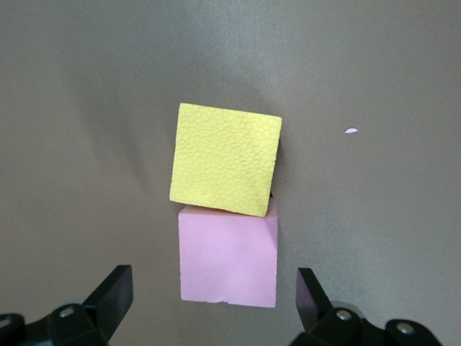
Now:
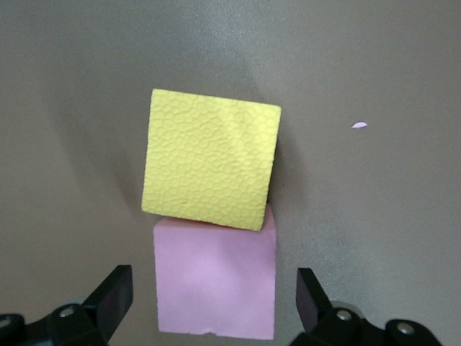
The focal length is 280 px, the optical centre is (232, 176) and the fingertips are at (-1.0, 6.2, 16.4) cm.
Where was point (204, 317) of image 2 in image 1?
[218, 288]
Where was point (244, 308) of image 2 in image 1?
[251, 281]
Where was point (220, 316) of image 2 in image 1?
[231, 288]
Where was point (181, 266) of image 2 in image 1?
[201, 245]
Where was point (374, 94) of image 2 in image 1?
[364, 104]
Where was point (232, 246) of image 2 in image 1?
[242, 230]
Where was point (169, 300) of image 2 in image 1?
[190, 274]
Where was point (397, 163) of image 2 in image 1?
[384, 164]
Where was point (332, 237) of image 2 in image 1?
[327, 227]
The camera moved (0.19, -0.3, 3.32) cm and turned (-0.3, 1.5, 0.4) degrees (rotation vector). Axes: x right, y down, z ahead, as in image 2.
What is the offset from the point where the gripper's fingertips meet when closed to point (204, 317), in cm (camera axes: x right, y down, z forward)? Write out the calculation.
Match in image 1: (218, 288)
Lens distortion: small
Without the rotation = (218, 288) rotated by (0.3, -1.5, -0.4) degrees = (211, 287)
Disparity in y = 287 - 317 = -30 px
Pixels from centre = 287 - 176 = 111 px
Depth = (focal length × move down - pixels from centre × move ahead) / disparity = (280 × (-0.3) - 111 × 3.32) / (-30) = (-84 - 368.52) / (-30) = -452.52 / (-30) = 15.1 cm
Right of the camera = (x - centre x) × depth / focal length = (204 - 232) × 15.1 / 280 = -1.5 cm
Down from the camera = (y - centre y) × depth / focal length = (317 - 176) × 15.1 / 280 = 7.6 cm
From the fingertips = (right, down, depth) - fingertips = (-1.5, 7.6, 15.1) - (-1.0, 6.2, 16.4) = (-0.5, 1.4, -1.3) cm
Would the fingertips close on that exact spot? maybe
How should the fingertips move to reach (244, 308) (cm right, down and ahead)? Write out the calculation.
Match in image 1: (251, 281)
Lens distortion: small
Without the rotation = (251, 281) rotated by (0.3, -1.5, -0.4) degrees = (244, 279)
Disparity in y = 279 - 308 = -29 px
Pixels from centre = 279 - 176 = 103 px
Depth = (focal length × move down - pixels from centre × move ahead) / disparity = (280 × (-0.3) - 103 × 3.32) / (-29) = (-84 - 341.96) / (-29) = -425.96 / (-29) = 14.7 cm
Right of the camera = (x - centre x) × depth / focal length = (244 - 232) × 14.7 / 280 = 0.6 cm
Down from the camera = (y - centre y) × depth / focal length = (308 - 176) × 14.7 / 280 = 6.9 cm
From the fingertips = (right, down, depth) - fingertips = (0.6, 6.9, 14.7) - (-1.0, 6.2, 16.4) = (1.6, 0.7, -1.7) cm
Would the fingertips close on that exact spot? yes
